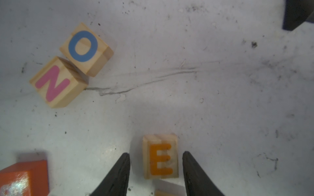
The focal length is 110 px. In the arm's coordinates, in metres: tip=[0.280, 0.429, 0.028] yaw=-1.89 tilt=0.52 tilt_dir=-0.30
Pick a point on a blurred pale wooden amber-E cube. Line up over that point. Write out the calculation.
Blurred pale wooden amber-E cube: at (160, 157)
Spot straight below the gripper: (156, 159)
Error right in the picture ≈ 0.004 m
Error up in the picture ≈ 0.003 m
Picture right, in the arm's axes = (cos(yaw), sin(yaw)) = (cos(-1.89), sin(-1.89)) = (-0.314, -0.949)
Picture up, in the arm's axes = (-sin(yaw), cos(yaw)) = (0.949, -0.314)
Move = error right * picture right + error up * picture up = 0.004 * (-0.314, -0.949) + 0.003 * (0.949, -0.314) = (0.002, -0.005) m
Target = tip + move = (0.280, 0.429) + (0.002, -0.005) = (0.282, 0.424) m
Length of the move = sqrt(0.002^2 + (-0.005)^2) = 0.005 m
Lined up before moving (within 0.02 m)? 0.005 < 0.02, so yes
